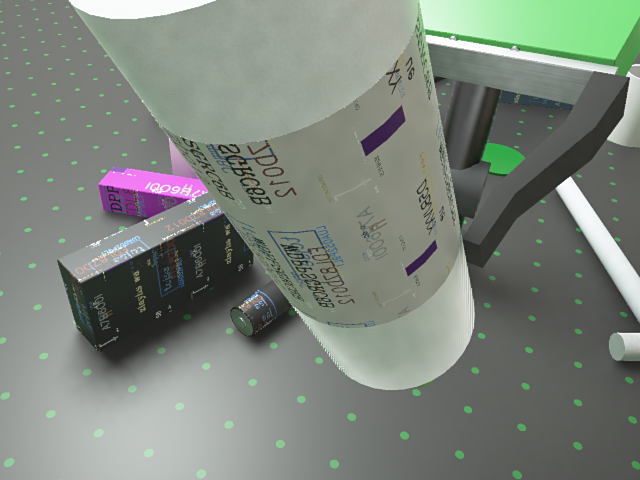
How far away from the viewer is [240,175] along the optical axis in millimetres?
164

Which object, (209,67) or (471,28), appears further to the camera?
(471,28)

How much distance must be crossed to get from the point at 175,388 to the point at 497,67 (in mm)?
371

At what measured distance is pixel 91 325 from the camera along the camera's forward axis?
1.645ft

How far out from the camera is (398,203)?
18.6 cm

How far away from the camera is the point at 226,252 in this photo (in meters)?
0.59

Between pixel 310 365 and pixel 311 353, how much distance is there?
14 mm

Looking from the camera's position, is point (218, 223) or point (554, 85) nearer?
point (554, 85)

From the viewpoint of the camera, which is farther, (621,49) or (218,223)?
(218,223)

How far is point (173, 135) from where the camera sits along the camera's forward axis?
16.4cm

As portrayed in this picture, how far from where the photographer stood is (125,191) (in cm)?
66.6

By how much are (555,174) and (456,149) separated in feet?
1.03

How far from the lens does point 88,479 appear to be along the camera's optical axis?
43.2cm

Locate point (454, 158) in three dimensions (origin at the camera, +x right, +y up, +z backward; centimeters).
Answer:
(13.2, 8.0, -56.4)

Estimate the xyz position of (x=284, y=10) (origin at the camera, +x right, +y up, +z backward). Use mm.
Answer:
(-8, 49, -122)

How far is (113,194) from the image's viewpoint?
672mm

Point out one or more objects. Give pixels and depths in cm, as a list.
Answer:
- box [151, 269]: 52.1 cm

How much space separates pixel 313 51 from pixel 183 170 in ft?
2.03
